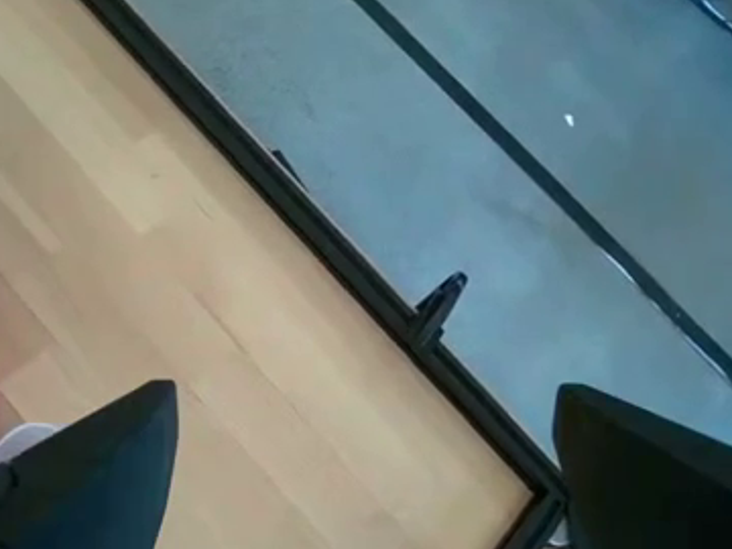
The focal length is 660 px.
range to the surface at 397,177: 1.73 m.
line length the surface at 596,332 to the surface at 486,120: 0.67 m.
estimated 3D distance, the surface at 704,41 to the surface at 245,484: 2.75 m.
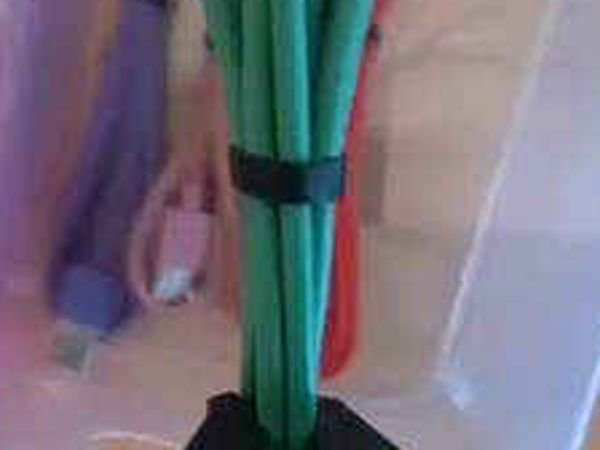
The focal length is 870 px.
range to the surface at 577,218: 0.25 m.
line length the surface at 231,250 to the surface at 577,218: 0.10 m.
estimated 3D distance, the surface at 247,295 to the surface at 558,164: 0.17 m.
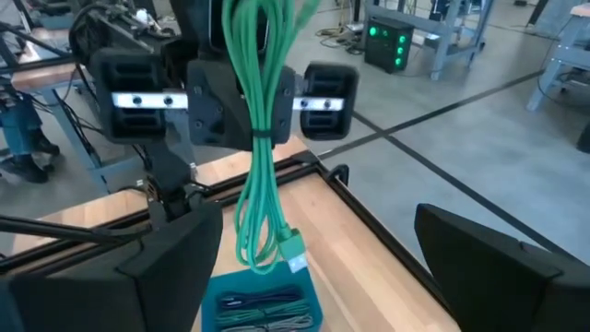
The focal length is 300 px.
range to the surface at 62,50: 1.58 m.
line length the surface at 30,148 to the surface at 60,61: 0.73 m.
estimated 3D distance, the surface at 62,50 to the surface at 132,201: 1.36 m.
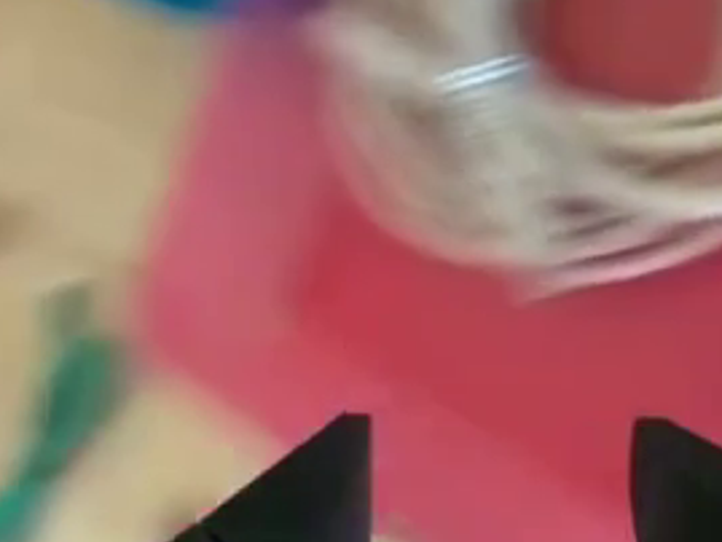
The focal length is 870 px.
range to the surface at 106,417: 0.38 m.
line length the surface at 473,108 to the surface at 304,41: 0.06 m.
estimated 3D distance, the surface at 487,103 to the surface at 116,301: 0.19 m.
